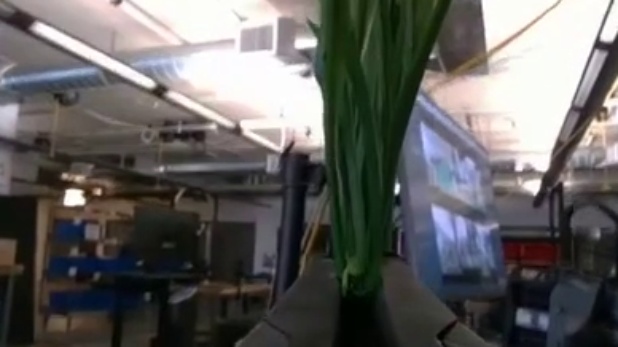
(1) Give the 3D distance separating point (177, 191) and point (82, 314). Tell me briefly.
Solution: The straight-line distance between point (177, 191) and point (82, 314) is 1.61 m.
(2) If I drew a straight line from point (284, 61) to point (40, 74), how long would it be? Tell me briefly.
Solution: The segment joining point (284, 61) and point (40, 74) has a length of 2.32 m.
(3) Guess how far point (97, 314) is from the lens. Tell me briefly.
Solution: From the viewpoint of this photo, point (97, 314) is 5.33 m away.
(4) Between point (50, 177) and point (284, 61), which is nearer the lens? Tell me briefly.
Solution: Of point (284, 61) and point (50, 177), the lower depth value goes to point (284, 61).
